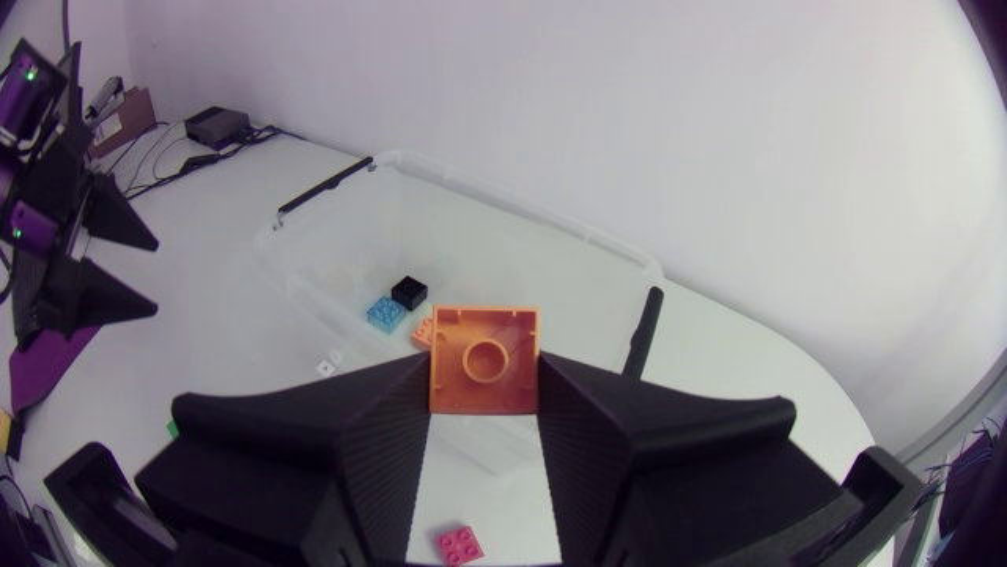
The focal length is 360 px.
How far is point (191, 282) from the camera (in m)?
0.392
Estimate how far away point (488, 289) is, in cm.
37.4
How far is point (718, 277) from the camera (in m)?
0.493
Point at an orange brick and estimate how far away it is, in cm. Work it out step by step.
Pixel: (483, 348)
Edge pixels: (483, 414), (485, 308)
Size in pixels = sqrt((485 - 483)^2 + (414 - 308)^2) = 106 px
Physical size: about 3.1 cm
Distance from the camera = focal length * physical size / size in pixels = 360 * 3.1 / 106 = 10.5 cm
